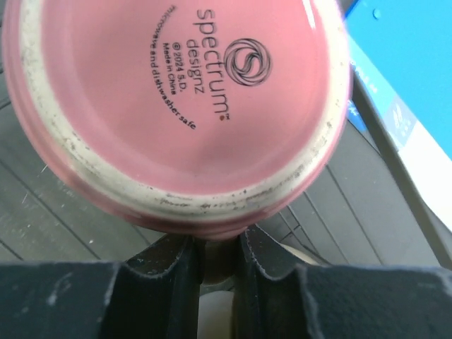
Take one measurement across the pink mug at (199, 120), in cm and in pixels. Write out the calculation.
True size ~ 8.4 cm
Edge pixels: (20, 120), (344, 120)
Apparent size = 344 - 20 = 324 px
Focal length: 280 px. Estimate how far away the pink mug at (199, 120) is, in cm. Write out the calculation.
Depth = focal length * true size / apparent size = 280 * 8.4 / 324 = 7.3 cm
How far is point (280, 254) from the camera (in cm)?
8.2
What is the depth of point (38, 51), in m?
0.059
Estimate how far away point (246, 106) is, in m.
0.072
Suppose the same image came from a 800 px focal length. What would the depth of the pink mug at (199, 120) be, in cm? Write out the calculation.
Depth = focal length * true size / apparent size = 800 * 8.4 / 324 = 20.7 cm
